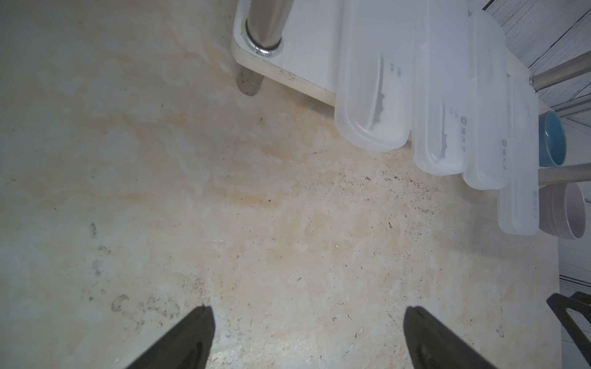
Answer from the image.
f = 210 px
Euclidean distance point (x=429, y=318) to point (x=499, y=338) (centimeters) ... 48.3
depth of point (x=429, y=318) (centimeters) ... 8.0
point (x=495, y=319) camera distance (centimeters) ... 38.0
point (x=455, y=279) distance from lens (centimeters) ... 33.6
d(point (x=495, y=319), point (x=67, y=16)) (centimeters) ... 67.0
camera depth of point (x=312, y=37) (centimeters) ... 17.3
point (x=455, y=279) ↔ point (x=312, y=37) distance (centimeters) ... 38.4
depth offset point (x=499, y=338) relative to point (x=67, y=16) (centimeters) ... 22.6
